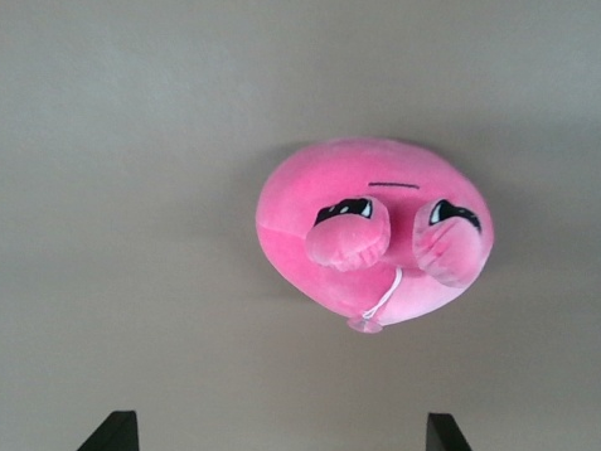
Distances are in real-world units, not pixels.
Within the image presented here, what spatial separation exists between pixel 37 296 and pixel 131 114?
21.9cm

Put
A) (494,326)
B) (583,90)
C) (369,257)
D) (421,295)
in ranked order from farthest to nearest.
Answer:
(494,326)
(583,90)
(421,295)
(369,257)

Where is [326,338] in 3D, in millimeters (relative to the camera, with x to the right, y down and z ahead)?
(28, 118, 505)

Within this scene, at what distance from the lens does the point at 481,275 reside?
0.482 m

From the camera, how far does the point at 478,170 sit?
458 mm

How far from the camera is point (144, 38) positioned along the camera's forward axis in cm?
44.5

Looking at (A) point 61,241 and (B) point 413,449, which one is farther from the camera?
(B) point 413,449

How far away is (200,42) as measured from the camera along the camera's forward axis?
1.456ft

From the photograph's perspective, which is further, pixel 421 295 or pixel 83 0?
pixel 83 0

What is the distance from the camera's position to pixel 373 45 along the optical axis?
0.438m

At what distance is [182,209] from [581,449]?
508mm

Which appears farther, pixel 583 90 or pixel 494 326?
pixel 494 326

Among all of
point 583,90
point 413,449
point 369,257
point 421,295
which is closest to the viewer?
point 369,257

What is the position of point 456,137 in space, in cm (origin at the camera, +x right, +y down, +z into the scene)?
(14.4, -8.0, 45.2)

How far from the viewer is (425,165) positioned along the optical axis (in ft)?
1.163

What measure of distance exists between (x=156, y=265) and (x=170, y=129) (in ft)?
0.445

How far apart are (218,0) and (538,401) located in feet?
1.679

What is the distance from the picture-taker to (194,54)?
0.446m

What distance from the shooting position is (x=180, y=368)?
0.522 m

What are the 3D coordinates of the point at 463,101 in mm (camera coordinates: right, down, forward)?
(147, -112, 445)

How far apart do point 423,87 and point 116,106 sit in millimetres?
281

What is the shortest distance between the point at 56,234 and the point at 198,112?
0.192 meters

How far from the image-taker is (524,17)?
42.6cm
